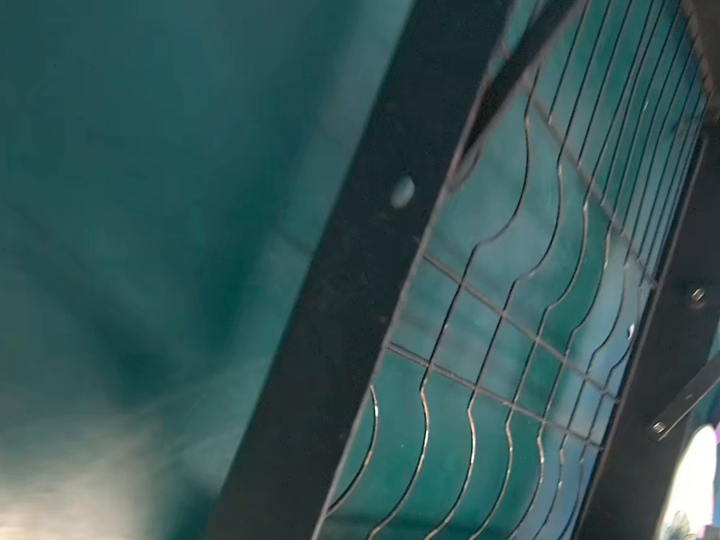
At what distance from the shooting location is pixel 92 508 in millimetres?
124

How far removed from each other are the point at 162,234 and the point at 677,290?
39.7cm

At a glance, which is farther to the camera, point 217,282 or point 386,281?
point 217,282

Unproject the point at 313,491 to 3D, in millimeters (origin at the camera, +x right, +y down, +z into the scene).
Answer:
(-12, 54, 101)

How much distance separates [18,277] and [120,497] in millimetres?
66

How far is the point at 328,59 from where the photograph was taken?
167mm

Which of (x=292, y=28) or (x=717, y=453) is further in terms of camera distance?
(x=717, y=453)

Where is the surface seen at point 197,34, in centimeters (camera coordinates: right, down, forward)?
(-4.8, -6.4, 14.4)

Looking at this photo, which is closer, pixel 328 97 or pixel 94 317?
pixel 94 317

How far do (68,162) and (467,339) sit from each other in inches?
6.79

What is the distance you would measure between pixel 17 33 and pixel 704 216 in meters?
0.438

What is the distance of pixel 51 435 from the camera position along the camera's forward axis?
0.120 metres

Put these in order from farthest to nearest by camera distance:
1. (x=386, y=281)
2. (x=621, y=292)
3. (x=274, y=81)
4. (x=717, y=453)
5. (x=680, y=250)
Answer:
(x=717, y=453) → (x=680, y=250) → (x=621, y=292) → (x=274, y=81) → (x=386, y=281)

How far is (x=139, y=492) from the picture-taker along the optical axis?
130 mm

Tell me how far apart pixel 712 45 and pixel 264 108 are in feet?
1.157

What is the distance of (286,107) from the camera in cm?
15.8

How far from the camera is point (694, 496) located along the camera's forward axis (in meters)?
0.476

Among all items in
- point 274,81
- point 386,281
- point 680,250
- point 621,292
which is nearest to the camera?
point 386,281

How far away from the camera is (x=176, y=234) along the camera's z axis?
0.138m

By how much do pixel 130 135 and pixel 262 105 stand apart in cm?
4.2

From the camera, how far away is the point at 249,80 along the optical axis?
0.152 metres

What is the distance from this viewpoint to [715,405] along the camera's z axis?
20.08 inches

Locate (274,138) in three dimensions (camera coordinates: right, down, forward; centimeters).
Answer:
(-2.9, -4.0, 15.5)
